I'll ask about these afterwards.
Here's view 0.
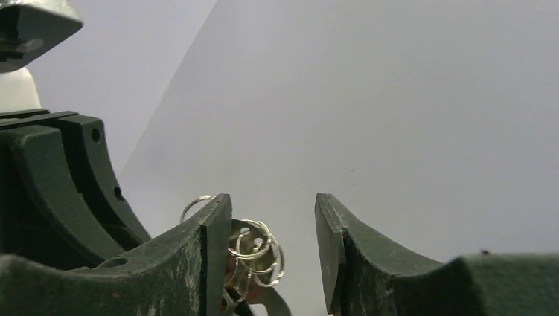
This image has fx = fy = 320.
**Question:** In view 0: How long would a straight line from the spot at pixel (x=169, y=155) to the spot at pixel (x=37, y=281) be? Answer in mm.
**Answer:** 890

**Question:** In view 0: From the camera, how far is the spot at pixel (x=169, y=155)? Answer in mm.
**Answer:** 888

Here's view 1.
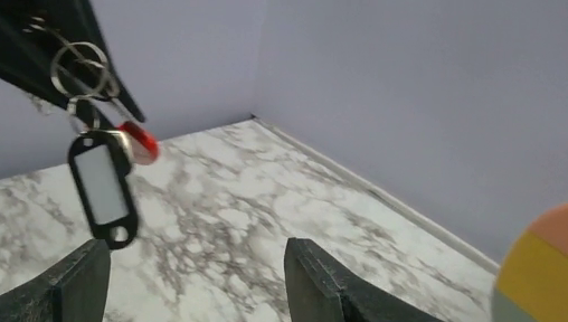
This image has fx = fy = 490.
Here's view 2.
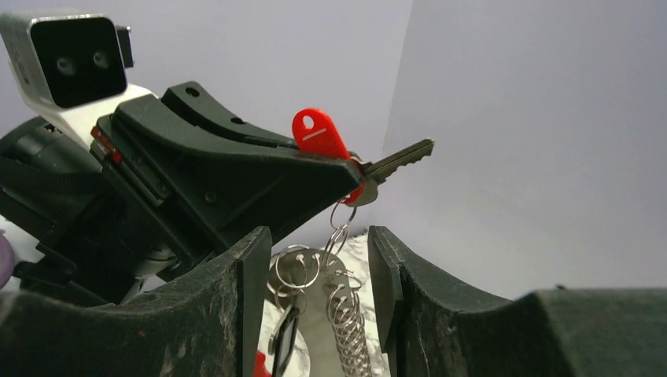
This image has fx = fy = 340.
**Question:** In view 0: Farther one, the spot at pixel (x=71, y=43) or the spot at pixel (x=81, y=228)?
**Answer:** spot at pixel (x=71, y=43)

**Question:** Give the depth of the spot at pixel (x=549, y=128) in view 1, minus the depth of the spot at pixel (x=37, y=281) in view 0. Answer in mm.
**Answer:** 627

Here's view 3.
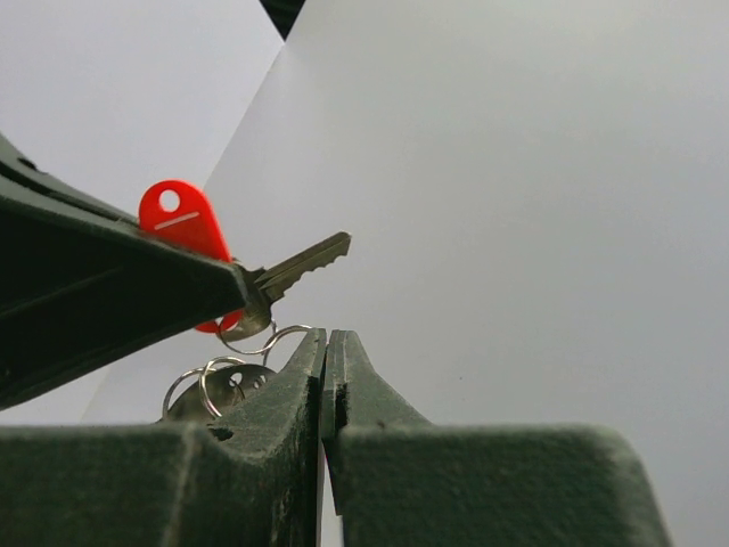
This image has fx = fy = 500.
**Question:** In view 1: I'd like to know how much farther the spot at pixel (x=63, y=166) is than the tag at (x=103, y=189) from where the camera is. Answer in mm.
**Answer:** 594

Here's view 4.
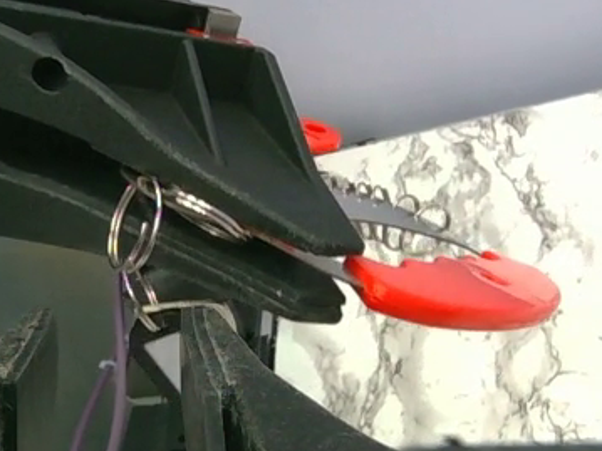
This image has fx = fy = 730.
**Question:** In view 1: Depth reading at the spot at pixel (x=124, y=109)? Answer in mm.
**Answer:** 207

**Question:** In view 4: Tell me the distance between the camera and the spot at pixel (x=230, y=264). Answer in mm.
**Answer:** 159

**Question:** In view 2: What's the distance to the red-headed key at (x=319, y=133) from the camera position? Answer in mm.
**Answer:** 151

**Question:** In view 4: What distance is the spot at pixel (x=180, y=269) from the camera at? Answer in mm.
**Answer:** 163

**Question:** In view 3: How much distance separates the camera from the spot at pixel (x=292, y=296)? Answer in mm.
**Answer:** 812

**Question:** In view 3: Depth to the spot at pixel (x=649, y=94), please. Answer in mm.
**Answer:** 741

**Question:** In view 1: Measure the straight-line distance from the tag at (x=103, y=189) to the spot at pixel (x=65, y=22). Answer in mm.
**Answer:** 67

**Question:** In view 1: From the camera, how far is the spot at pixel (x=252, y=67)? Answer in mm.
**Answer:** 1054

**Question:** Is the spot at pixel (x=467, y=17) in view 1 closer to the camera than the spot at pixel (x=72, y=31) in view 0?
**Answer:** No.

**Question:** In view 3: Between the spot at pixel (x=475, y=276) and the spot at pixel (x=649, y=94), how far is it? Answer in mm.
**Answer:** 376

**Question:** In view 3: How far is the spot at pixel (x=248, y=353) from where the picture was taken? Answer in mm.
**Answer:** 801

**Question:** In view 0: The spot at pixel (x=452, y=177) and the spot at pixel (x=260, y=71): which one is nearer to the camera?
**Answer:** spot at pixel (x=452, y=177)

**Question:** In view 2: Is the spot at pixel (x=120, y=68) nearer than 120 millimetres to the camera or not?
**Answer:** No.

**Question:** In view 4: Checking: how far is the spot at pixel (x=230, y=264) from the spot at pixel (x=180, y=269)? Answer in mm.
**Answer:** 13

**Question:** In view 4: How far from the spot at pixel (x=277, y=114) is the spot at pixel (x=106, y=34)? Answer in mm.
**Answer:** 49

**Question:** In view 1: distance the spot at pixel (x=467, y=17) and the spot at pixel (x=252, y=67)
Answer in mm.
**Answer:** 471

